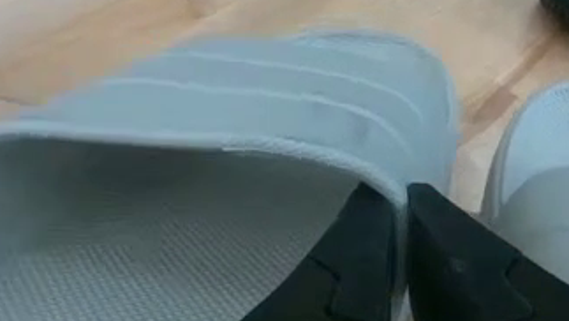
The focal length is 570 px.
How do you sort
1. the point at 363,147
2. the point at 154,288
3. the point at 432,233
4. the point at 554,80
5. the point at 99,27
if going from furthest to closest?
the point at 99,27 → the point at 554,80 → the point at 154,288 → the point at 363,147 → the point at 432,233

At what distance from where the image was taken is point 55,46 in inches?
12.08

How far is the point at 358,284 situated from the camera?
0.226ft

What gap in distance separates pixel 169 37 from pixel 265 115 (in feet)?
0.663

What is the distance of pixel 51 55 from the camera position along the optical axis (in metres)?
0.303

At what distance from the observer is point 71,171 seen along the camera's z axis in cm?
15.0

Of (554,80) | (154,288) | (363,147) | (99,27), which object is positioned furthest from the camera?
(99,27)

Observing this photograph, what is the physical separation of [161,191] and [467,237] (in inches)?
3.63

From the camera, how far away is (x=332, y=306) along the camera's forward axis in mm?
65

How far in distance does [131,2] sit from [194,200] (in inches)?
8.35

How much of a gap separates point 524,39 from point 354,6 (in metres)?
0.098

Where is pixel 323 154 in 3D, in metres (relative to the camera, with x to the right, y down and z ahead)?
(0.007, -0.001, 0.108)

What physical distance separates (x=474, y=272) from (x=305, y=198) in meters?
0.075

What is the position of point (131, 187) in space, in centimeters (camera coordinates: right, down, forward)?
(-3.8, 0.7, 15.3)

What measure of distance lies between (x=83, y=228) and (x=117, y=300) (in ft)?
0.071

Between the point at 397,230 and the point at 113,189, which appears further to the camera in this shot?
the point at 113,189

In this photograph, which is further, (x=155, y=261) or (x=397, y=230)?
(x=155, y=261)

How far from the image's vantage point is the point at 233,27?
313 millimetres

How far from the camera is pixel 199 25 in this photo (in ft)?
1.030

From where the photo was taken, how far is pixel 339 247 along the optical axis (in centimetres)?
7.9

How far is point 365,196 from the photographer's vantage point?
0.098 m

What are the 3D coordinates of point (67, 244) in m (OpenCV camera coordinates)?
(-0.053, 0.020, 0.151)

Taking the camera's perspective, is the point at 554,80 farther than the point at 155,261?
Yes
